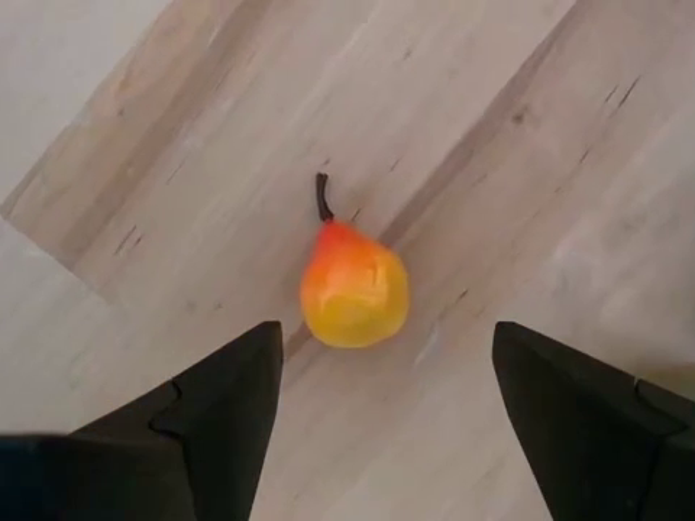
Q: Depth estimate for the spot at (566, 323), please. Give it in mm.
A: 152 millimetres
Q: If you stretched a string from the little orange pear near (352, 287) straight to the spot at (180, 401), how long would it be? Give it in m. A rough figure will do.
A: 0.06 metres
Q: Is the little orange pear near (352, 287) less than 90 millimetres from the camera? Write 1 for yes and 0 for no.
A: 0
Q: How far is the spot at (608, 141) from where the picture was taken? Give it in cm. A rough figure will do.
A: 15 centimetres
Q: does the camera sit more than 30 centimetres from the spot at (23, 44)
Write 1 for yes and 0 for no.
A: 0
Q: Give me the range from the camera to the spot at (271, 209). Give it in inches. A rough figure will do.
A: 6 inches
